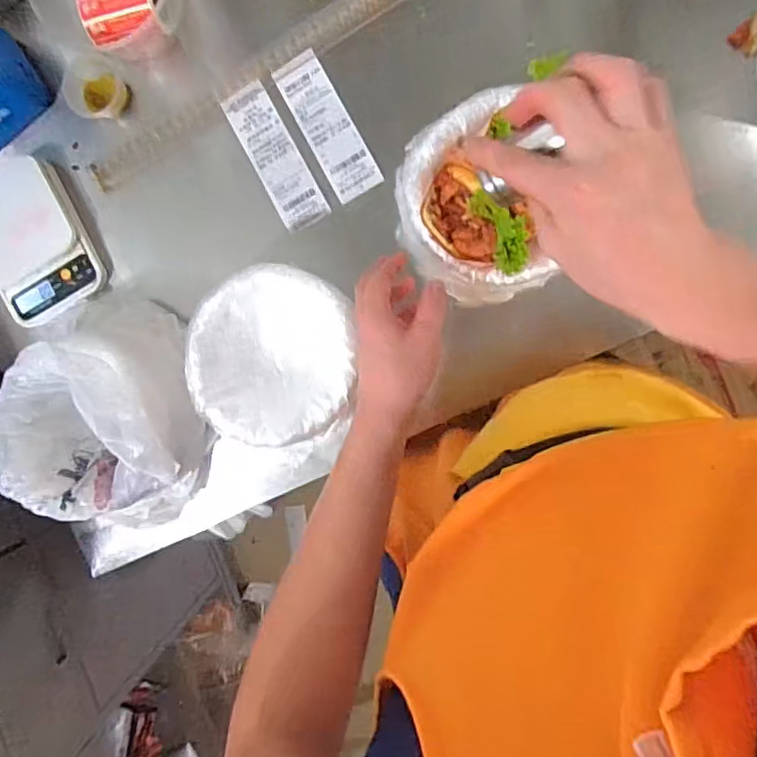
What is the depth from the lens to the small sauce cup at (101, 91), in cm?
68.1
